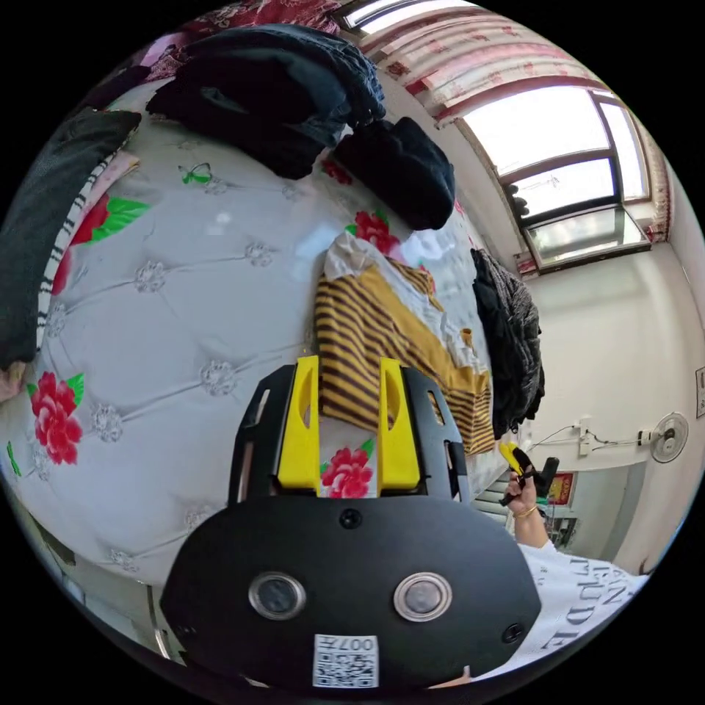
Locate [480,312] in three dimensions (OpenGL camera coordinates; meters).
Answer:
(0.562, 0.211, -0.826)

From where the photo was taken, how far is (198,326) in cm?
16.5

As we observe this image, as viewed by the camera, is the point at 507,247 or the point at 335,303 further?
the point at 507,247

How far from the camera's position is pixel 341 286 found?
0.264 meters

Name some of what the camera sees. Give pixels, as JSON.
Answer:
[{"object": "tall window", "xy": [581, 176]}]

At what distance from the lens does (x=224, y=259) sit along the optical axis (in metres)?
0.187

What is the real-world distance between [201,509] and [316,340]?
0.757ft

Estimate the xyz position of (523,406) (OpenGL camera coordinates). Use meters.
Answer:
(0.800, -0.226, -0.781)

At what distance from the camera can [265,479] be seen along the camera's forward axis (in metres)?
0.059

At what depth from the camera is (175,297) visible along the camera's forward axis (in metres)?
0.150

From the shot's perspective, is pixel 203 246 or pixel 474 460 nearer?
pixel 203 246

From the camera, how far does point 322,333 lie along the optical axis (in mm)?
238

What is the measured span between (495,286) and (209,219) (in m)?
1.267

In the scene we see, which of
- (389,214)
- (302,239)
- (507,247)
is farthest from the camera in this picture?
(507,247)

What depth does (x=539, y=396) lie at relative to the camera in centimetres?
86.7

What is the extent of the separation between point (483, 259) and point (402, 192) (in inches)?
37.05

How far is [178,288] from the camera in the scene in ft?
0.498

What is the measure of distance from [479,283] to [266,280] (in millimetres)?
994
